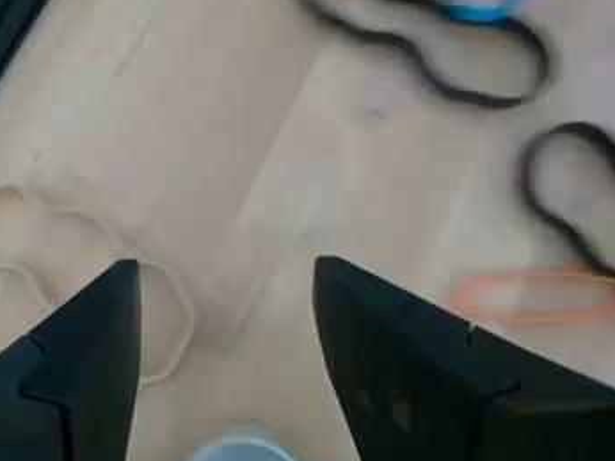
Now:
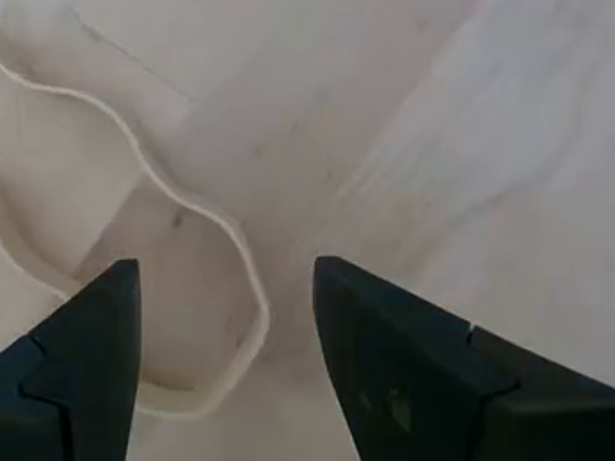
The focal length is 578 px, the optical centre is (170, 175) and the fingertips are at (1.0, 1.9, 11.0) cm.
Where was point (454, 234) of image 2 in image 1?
[280, 266]
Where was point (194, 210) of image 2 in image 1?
[148, 265]
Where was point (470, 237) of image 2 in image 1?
[288, 267]
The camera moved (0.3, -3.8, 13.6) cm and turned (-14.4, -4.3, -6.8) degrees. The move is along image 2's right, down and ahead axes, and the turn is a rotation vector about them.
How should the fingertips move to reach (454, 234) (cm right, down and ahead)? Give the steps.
Same point in image 1: (280, 266)
Lens distortion: small
With the camera's turn undone = (280, 266) rotated by (14.4, 4.3, 6.8) degrees = (321, 135)
Parallax in x = 321 - 454 = -133 px
Pixels from centre = 321 - 170 = 151 px
Depth = (focal length * move right - pixels from centre * move ahead) / parallax = (578 * 0.3 - 151 * 13.6) / (-133) = (173.4 - 2053.6) / (-133) = -1880.2 / (-133) = 14.1 cm
Right of the camera = (x - centre x) * depth / focal length = (454 - 170) * 14.1 / 578 = 6.9 cm
Down from the camera = (y - centre y) * depth / focal length = (234 - 175) * 14.1 / 578 = 1.4 cm
Offset = (right, down, depth) - fingertips = (6.9, 1.4, 14.1) - (1.0, 1.9, 11.0) = (5.9, -0.5, 3.1) cm
Would the fingertips close on that exact spot? no
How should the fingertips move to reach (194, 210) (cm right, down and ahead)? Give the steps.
Same point in image 1: (148, 265)
Lens distortion: small
With the camera's turn undone = (148, 265) rotated by (14.4, 4.3, 6.8) degrees = (190, 118)
Parallax in y = 118 - 210 = -92 px
Pixels from centre = 118 - 175 = -57 px
Depth = (focal length * move down - pixels from centre * move ahead) / parallax = (578 * (-3.8) - (-57) * 13.6) / (-92) = (-2196.4 - (-775.2)) / (-92) = -1421.2 / (-92) = 15.4 cm
Right of the camera = (x - centre x) * depth / focal length = (194 - 170) * 15.4 / 578 = 0.6 cm
Down from the camera = (y - centre y) * depth / focal length = (210 - 175) * 15.4 / 578 = 0.9 cm
Offset = (right, down, depth) - fingertips = (0.6, 0.9, 15.4) - (1.0, 1.9, 11.0) = (-0.4, -1.0, 4.4) cm
Would the fingertips close on that exact spot? no
